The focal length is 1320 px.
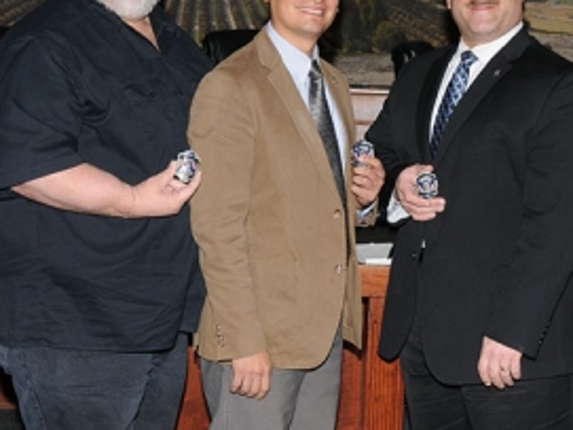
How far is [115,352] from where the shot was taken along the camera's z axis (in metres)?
3.00

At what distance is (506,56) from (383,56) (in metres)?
5.04

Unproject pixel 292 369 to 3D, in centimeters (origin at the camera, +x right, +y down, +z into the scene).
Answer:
(1, 36, 310)

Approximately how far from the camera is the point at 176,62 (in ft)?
10.3

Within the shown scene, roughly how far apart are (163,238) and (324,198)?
1.23 feet

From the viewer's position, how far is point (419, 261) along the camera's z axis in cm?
319

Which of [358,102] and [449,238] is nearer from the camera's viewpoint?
[449,238]

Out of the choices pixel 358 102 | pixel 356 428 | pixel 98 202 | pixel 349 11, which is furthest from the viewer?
pixel 349 11

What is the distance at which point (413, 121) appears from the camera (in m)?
3.31

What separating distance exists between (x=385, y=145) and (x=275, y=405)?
2.50 ft

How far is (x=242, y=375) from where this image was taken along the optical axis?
3013mm

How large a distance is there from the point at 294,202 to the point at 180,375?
0.56 metres

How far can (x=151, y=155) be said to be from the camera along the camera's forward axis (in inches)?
118

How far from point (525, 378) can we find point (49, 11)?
53.7 inches

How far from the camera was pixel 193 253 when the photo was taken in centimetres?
308

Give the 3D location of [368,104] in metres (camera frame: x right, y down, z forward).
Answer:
(0.41, -0.55, 6.57)

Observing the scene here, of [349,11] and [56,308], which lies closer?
[56,308]

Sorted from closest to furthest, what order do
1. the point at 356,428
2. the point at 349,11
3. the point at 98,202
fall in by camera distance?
the point at 98,202 → the point at 356,428 → the point at 349,11

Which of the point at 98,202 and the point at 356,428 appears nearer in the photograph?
the point at 98,202

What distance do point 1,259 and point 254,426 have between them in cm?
68

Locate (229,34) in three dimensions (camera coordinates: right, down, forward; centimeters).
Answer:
(-26, -82, 615)

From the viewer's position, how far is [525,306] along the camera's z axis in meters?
2.98

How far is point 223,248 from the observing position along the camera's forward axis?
2.96m
